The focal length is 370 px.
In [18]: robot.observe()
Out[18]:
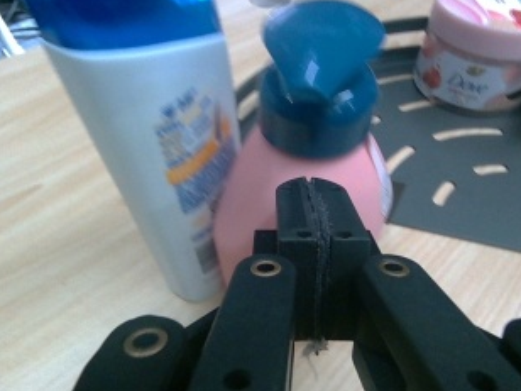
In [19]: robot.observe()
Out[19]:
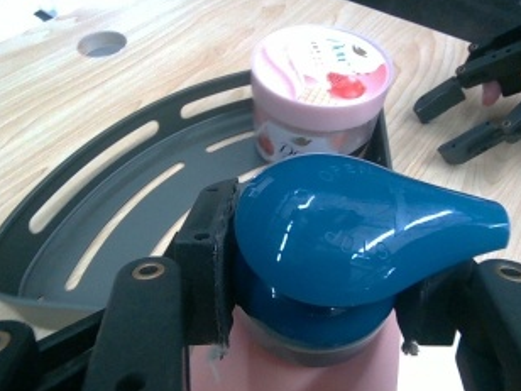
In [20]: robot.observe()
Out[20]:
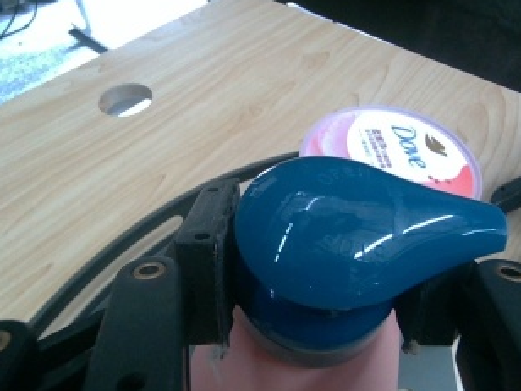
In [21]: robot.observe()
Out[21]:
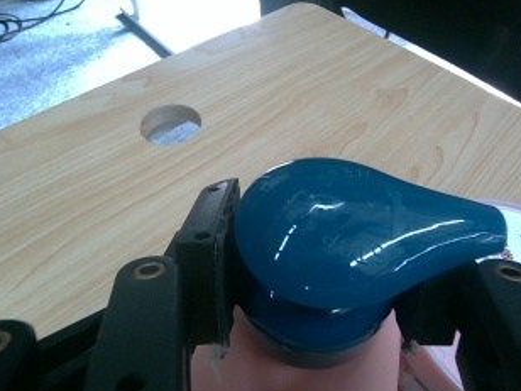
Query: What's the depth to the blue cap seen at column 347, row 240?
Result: 7.4 cm.
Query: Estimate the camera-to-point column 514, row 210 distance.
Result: 16.4 cm.
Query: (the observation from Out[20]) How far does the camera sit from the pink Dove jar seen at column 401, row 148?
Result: 20.1 cm.
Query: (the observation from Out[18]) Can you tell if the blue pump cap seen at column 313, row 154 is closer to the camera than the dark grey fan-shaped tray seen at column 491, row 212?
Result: Yes.
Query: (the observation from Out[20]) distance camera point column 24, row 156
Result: 30.7 cm.
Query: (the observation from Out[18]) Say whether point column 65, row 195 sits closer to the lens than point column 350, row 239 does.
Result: No.
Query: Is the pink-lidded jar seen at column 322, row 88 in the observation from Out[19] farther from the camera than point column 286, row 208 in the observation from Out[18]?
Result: Yes.
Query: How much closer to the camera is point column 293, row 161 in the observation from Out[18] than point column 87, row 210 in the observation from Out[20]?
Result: 15.4 cm.
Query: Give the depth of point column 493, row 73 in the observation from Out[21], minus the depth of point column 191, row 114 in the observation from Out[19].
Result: 74.0 cm.
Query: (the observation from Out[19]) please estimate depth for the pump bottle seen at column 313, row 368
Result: 9.3 cm.
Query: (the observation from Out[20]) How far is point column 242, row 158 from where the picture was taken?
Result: 30.1 cm.
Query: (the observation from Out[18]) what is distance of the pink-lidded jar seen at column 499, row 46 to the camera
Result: 24.5 cm.
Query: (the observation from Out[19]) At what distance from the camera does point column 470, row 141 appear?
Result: 26.1 cm.
